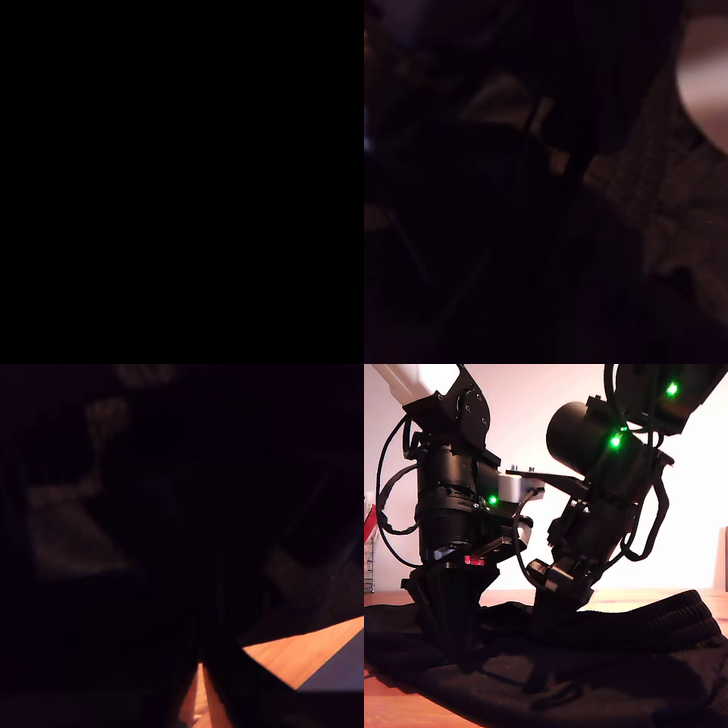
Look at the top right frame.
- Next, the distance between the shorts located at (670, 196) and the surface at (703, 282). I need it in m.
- They're about 0.042 m apart.
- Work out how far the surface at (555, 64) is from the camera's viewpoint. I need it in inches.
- The depth is 6.7 in.
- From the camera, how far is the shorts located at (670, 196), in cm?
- The camera is 16.6 cm from the shorts located at (670, 196).
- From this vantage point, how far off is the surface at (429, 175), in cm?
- The depth is 15.6 cm.
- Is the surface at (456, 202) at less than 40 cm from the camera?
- Yes.
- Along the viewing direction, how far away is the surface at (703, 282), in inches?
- Roughly 6.4 in from the viewpoint.
